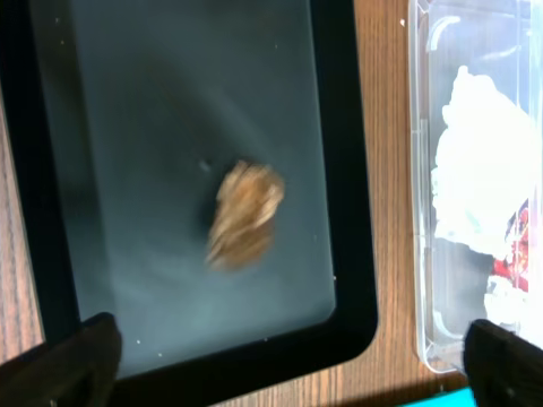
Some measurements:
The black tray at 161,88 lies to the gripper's left.
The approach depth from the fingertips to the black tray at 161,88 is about 158 mm.
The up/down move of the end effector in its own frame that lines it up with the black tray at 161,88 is 38 mm up.
